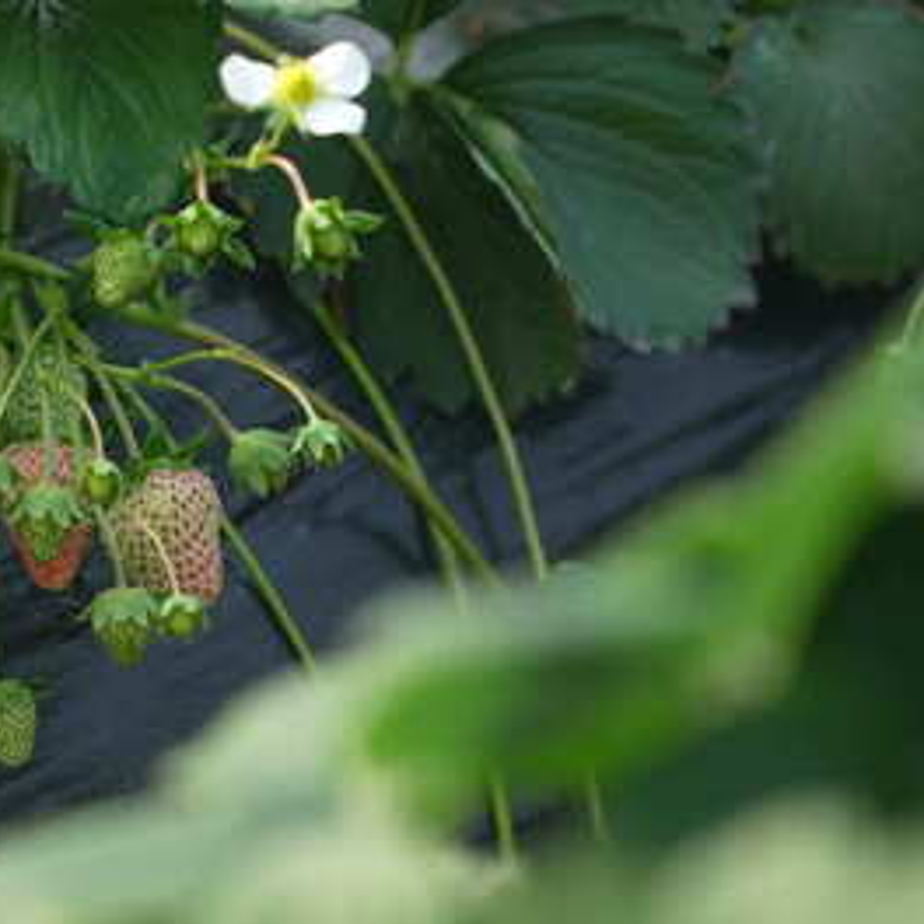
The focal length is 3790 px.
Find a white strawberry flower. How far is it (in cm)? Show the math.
Position in the image: (306, 89)
Edge pixels: (218, 78), (362, 92)
Size in the image = √((362 - 218)² + (92 - 78)²) = 145 px
Physical size ≈ 2.9 cm
Distance from the camera = focal length × physical size / size in the image = 3790 × 2.9 / 145 = 75.8 cm
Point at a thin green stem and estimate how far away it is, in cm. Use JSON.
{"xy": [57, 274], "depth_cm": 77.8}
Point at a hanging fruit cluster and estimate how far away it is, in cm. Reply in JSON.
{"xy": [64, 484], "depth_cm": 74.9}
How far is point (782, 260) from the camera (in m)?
0.919
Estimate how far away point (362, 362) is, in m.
0.855
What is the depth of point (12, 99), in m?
0.768
